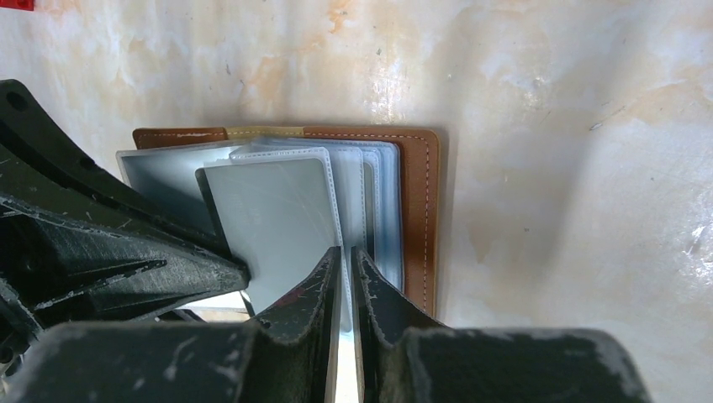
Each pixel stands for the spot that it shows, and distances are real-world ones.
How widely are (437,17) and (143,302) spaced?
16.6cm

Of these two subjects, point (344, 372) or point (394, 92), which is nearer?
point (394, 92)

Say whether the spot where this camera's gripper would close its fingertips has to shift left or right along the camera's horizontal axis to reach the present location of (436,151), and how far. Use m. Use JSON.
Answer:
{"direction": "right", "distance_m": 0.032}

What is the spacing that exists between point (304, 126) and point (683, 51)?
0.128 metres

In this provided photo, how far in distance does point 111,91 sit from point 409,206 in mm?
239

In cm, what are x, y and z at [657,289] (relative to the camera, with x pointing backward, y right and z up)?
(-10.5, 8.8, -2.5)

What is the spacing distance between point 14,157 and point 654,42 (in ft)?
0.665

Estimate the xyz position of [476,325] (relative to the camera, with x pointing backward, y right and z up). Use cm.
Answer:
(-14.0, 4.6, -4.7)

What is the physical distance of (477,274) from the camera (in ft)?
0.442

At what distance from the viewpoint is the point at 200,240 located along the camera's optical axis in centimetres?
16.4

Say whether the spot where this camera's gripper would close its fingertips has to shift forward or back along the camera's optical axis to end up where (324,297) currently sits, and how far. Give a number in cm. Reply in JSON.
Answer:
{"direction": "back", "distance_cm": 5.5}

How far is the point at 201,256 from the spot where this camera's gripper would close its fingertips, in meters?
0.064

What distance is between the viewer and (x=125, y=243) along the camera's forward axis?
146 millimetres

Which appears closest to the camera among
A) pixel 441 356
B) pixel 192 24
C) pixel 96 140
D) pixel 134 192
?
pixel 441 356

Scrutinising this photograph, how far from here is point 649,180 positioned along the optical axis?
0.099 m

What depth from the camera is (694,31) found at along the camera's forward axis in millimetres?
87

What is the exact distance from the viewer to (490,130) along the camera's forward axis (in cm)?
11.9

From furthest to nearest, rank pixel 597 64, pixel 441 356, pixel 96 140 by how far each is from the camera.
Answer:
pixel 96 140
pixel 597 64
pixel 441 356

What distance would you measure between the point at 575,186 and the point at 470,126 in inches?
1.47

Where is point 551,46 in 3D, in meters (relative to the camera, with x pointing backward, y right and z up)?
(-0.104, 0.056, 0.046)

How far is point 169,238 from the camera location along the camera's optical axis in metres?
0.152

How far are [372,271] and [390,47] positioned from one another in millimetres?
80

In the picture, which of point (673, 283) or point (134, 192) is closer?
point (673, 283)

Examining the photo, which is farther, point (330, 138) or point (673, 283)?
point (330, 138)

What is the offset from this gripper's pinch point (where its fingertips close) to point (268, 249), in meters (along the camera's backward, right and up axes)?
(-0.015, -0.036, 0.000)

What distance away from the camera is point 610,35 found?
0.315ft

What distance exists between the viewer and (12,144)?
133mm
